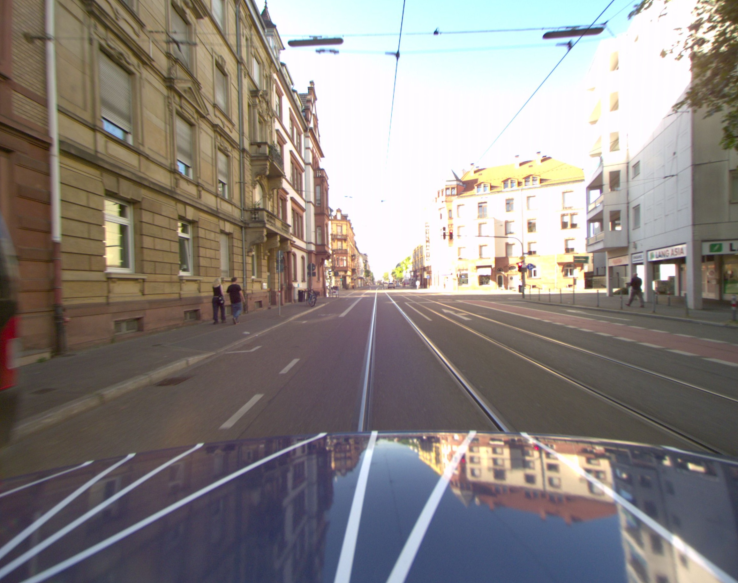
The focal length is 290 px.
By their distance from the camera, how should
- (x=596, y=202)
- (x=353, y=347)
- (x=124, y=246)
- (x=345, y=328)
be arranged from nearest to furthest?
(x=353, y=347), (x=124, y=246), (x=345, y=328), (x=596, y=202)

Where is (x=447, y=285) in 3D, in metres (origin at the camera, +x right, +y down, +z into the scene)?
(13.73, -1.14, 50.43)

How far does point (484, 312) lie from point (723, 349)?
8.32 meters

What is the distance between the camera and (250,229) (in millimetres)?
15020

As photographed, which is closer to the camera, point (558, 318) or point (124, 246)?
point (124, 246)

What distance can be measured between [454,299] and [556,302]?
7.93 metres

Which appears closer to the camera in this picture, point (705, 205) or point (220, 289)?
point (220, 289)

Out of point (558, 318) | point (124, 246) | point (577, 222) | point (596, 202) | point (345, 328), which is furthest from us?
point (577, 222)

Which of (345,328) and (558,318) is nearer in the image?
(345,328)

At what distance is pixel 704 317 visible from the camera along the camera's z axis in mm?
11548

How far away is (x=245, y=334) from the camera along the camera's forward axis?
10194 mm

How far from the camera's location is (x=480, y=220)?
151 ft

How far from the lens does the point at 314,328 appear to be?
11.3 meters

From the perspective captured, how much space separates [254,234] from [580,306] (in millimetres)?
18814

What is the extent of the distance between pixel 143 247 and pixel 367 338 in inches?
282

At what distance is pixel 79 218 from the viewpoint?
689cm

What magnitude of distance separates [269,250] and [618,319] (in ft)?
58.2

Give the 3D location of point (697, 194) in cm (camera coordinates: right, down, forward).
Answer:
(1510, -447, 1294)

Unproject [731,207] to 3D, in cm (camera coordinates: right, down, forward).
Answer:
(1613, -374, 1250)

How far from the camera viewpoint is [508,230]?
45116 mm

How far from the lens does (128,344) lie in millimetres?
8077

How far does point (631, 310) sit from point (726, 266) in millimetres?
9622

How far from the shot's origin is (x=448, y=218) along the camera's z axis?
159ft
